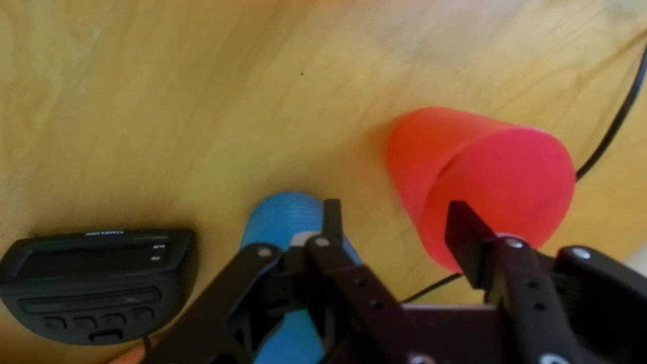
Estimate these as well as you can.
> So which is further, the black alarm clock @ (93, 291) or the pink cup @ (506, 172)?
The black alarm clock
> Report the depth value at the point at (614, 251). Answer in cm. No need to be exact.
32 centimetres
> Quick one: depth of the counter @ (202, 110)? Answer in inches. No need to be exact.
8 inches
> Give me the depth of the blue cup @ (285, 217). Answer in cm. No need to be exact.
21 centimetres
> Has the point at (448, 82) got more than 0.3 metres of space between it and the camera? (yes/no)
No
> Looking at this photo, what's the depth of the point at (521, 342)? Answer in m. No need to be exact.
0.07 metres
